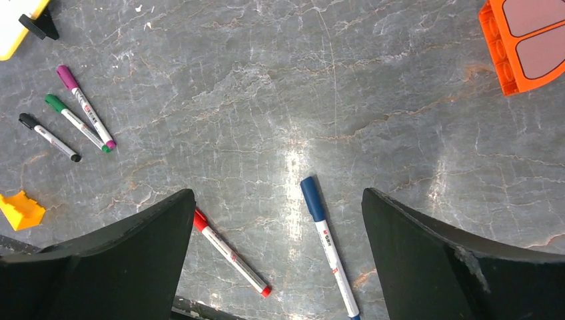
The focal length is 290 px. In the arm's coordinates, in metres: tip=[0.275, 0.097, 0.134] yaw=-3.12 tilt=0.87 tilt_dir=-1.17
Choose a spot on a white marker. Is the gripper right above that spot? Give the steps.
White marker: pixel (63, 73)
Going straight down, the gripper lands at: (335, 168)
Error right in the image ≈ -0.369 m
Error up in the image ≈ 0.116 m
Image right, in the arm's axes = (cos(yaw), sin(yaw)) = (cos(-3.12), sin(-3.12)) = (-1.000, -0.022)
Image up, in the arm's axes = (-sin(yaw), cos(yaw)) = (0.022, -1.000)
Move = error right × image right + error up × image up = -0.369 × (-1.000, -0.022) + 0.116 × (0.022, -1.000) = (0.372, -0.108) m
Goal = tip + move = (0.275, 0.097) + (0.372, -0.108) = (0.647, -0.011) m
Length of the move = √(0.372² + (-0.108)²) = 0.387 m
Lined up (within 0.02 m)? 0.387 ≥ 0.02, so no
